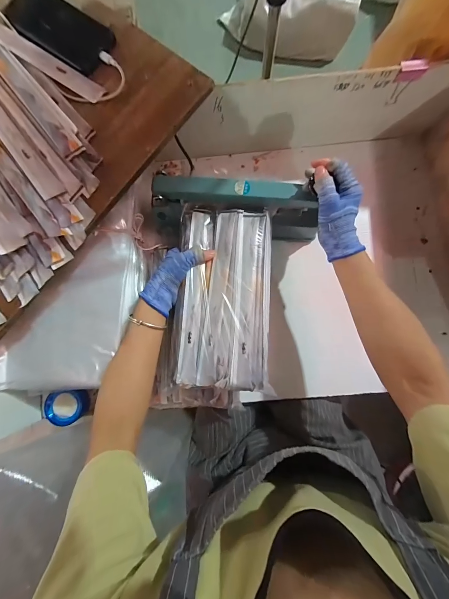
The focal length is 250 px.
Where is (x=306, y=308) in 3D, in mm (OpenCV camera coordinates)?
(154, 17, 461)

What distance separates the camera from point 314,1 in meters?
0.932

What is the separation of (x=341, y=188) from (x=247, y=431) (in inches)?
17.31

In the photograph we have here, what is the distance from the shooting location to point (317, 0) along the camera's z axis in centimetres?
93.0

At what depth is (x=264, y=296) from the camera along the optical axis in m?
0.384

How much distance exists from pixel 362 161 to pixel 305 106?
17.0cm

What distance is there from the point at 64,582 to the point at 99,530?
3.4cm

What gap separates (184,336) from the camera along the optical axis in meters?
0.370

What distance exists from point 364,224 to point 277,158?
224 millimetres

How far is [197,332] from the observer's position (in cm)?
37.2

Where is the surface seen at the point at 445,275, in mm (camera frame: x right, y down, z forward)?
(444, -47, 495)

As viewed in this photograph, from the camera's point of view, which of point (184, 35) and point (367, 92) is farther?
point (184, 35)

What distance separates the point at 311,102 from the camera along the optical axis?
0.421 meters

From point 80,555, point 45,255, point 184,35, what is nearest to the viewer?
point 80,555

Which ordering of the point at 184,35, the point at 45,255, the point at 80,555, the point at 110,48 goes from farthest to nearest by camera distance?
the point at 184,35 → the point at 110,48 → the point at 45,255 → the point at 80,555

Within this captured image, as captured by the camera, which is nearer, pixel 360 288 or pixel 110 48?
pixel 360 288

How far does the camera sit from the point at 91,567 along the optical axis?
18.4 cm

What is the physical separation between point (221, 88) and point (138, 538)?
57.6 cm

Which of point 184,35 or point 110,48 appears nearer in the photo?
point 110,48

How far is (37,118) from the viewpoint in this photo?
34.3 cm

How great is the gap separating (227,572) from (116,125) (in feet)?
1.695

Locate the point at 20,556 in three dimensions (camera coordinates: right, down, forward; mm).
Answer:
(-257, 324, 311)

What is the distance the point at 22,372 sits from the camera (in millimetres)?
390
